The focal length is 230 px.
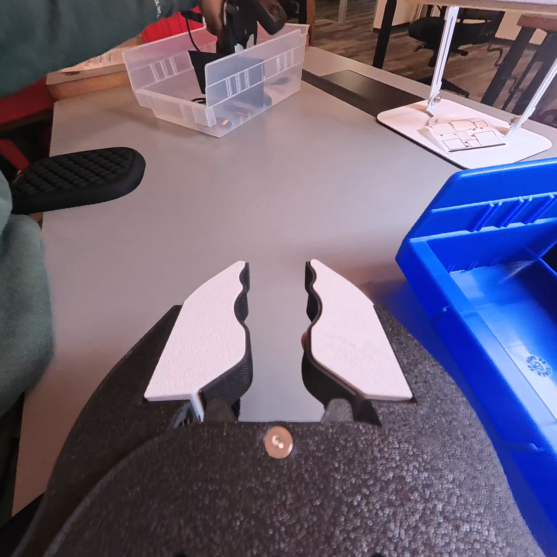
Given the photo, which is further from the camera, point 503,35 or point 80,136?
point 503,35

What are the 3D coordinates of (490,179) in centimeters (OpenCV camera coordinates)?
(13.9, -6.5, 15.4)

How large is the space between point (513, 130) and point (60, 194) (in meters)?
0.65

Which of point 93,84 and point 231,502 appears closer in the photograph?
point 231,502

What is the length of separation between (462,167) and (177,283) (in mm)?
406

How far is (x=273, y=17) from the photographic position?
1.325ft

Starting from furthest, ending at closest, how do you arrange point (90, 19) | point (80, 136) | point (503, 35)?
point (503, 35) > point (80, 136) > point (90, 19)

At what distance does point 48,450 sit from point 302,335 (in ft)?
0.64

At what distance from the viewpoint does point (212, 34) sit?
506mm

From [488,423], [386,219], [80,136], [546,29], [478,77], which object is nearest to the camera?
[488,423]

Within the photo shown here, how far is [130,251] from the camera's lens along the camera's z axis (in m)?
0.27

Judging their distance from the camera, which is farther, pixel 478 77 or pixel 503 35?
pixel 503 35

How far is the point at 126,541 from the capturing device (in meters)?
0.04

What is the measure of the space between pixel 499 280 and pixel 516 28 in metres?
4.61

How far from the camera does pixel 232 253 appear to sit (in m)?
0.26

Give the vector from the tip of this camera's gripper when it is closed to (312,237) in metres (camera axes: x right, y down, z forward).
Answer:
(0.039, -0.039, 0.123)

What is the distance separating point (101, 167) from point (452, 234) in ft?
1.48

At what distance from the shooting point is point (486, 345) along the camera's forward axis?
0.447ft

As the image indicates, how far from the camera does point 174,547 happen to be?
0.04 metres

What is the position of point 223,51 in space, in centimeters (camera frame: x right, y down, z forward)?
(-11.1, -45.8, 47.2)

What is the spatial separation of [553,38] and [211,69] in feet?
5.37

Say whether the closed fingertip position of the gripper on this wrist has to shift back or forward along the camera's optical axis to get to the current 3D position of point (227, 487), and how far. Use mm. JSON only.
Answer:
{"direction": "back", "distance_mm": 101}

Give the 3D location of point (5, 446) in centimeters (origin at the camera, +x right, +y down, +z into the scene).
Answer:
(-19.8, 12.2, 17.0)

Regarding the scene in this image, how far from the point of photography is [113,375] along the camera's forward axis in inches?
2.63

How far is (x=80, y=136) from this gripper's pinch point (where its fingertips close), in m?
0.56

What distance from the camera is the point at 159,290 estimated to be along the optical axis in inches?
9.23

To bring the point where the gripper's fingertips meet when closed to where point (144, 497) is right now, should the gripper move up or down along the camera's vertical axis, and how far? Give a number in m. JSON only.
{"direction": "down", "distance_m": 0.048}
